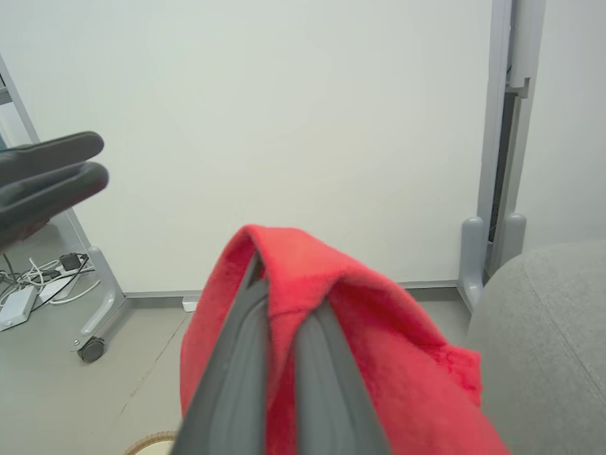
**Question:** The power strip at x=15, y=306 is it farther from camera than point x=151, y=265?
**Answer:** yes

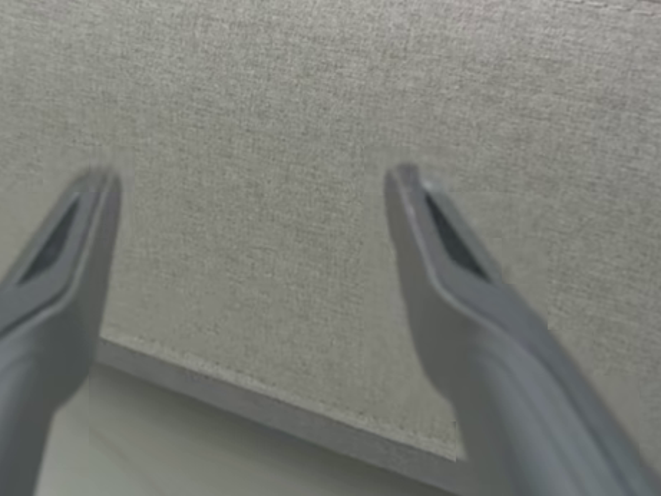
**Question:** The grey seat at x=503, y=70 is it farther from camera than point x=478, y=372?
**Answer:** yes

